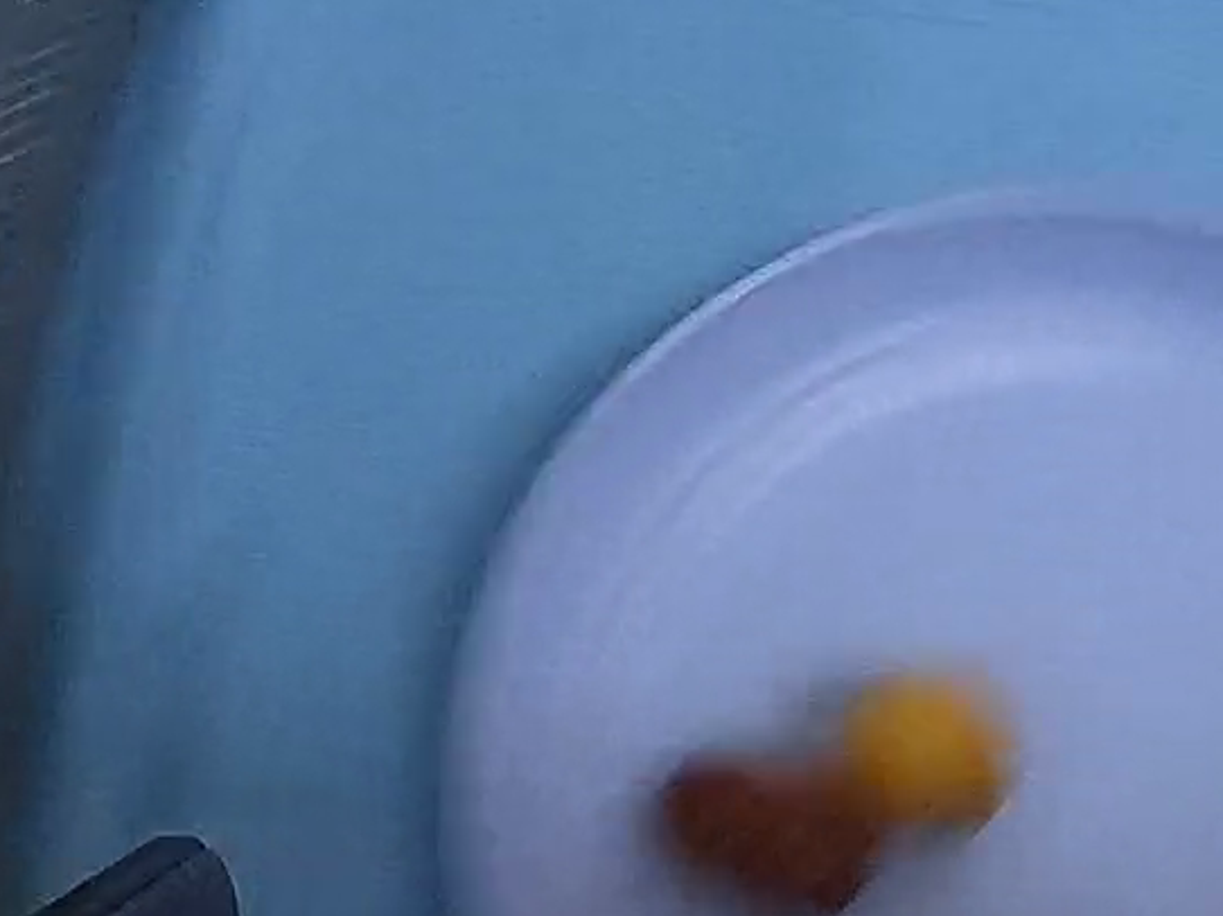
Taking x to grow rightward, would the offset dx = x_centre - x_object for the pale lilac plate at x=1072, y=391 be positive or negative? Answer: Negative
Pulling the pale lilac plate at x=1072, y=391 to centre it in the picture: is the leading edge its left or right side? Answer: Left
